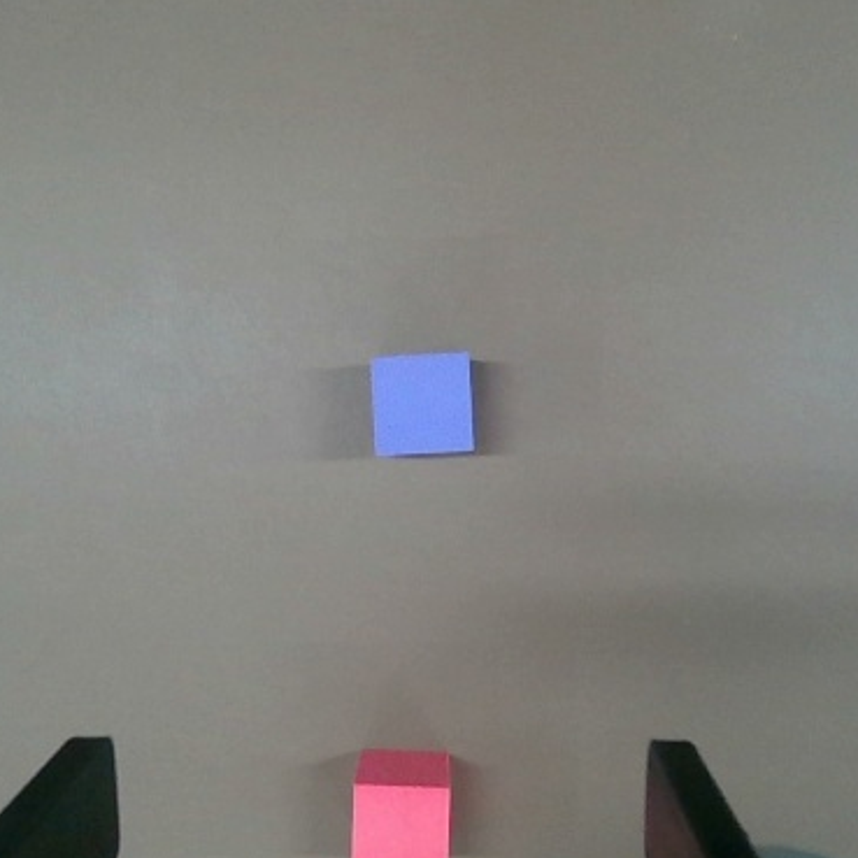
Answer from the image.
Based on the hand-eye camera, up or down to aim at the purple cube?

up

